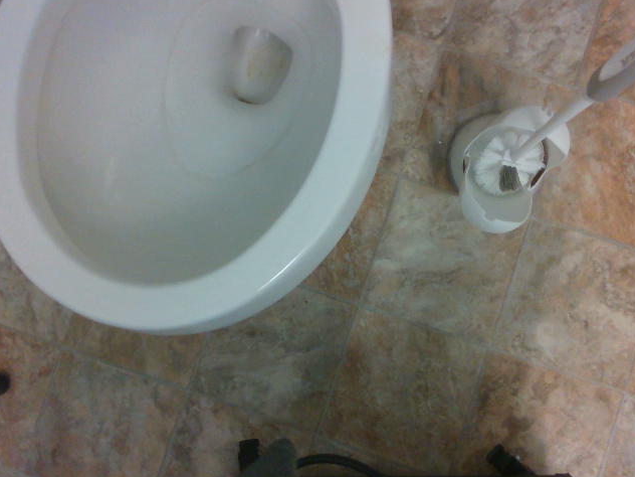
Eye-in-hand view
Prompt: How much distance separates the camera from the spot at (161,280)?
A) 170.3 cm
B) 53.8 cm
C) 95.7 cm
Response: B)

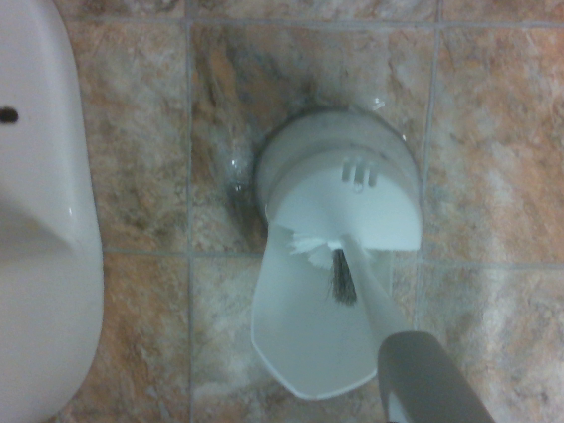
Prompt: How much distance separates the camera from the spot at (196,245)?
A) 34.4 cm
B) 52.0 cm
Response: B)

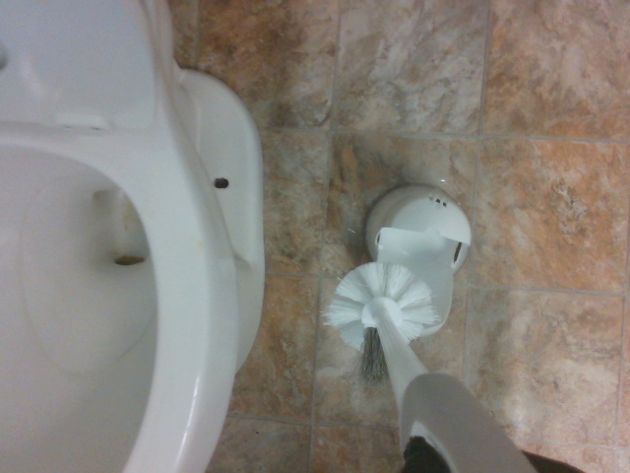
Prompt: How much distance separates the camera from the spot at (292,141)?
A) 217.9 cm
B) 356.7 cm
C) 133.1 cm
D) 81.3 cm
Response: D)

